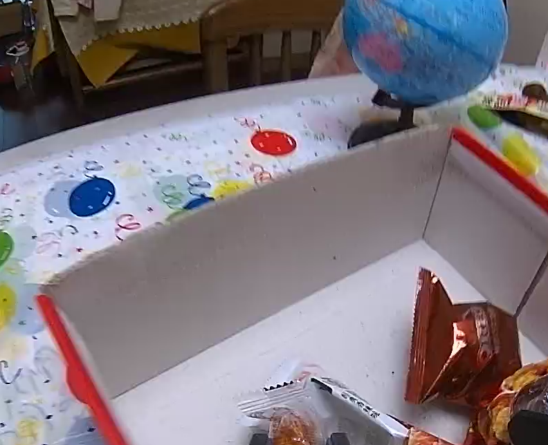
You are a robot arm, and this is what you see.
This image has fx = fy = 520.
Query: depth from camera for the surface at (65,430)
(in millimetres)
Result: 274
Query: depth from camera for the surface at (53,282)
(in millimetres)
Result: 221
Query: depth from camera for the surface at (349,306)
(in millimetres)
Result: 351
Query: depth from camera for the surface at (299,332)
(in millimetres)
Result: 333
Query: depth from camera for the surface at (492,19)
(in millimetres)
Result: 355
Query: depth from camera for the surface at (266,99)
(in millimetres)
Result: 565
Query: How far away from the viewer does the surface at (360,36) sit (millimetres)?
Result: 389
